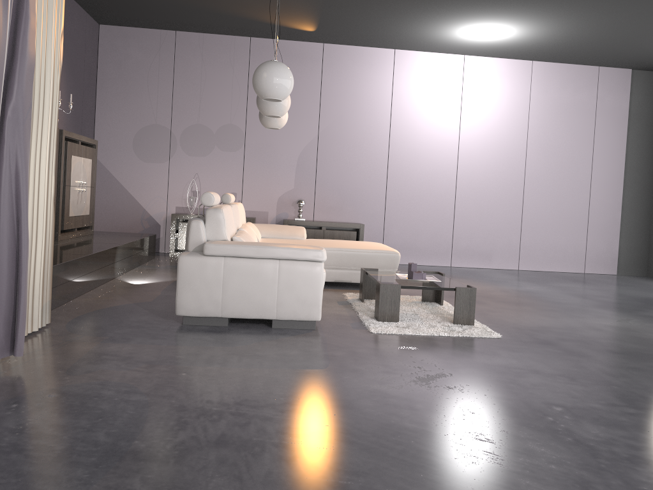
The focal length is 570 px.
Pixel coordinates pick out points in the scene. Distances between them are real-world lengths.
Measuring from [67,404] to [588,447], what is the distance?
1.96m

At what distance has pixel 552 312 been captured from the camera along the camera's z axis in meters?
4.87

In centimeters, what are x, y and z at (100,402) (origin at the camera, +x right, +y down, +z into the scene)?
(-89, 62, 225)

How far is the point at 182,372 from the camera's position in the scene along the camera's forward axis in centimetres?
268

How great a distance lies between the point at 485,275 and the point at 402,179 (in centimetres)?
176

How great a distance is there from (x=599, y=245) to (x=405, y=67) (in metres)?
3.83

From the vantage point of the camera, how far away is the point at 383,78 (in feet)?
25.5

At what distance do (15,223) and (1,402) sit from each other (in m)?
0.81

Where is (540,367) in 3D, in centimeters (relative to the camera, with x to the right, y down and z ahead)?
(117, 67, 313)

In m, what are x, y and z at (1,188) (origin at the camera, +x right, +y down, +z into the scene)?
(-1.43, -0.25, 2.48)

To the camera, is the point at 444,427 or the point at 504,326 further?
the point at 504,326

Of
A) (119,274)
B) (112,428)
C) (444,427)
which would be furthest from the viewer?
(119,274)

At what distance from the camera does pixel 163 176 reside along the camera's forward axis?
7.62m

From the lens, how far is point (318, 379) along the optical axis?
8.88ft

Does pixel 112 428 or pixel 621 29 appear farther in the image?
pixel 621 29

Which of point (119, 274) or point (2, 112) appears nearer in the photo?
point (2, 112)

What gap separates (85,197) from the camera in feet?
20.0

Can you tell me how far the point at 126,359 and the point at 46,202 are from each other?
1.08 m

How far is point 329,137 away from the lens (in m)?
7.78

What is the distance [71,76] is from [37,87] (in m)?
3.98

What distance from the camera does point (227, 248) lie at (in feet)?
11.8

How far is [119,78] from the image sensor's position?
7463 millimetres

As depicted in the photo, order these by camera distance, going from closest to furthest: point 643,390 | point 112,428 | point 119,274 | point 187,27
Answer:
point 112,428
point 643,390
point 119,274
point 187,27
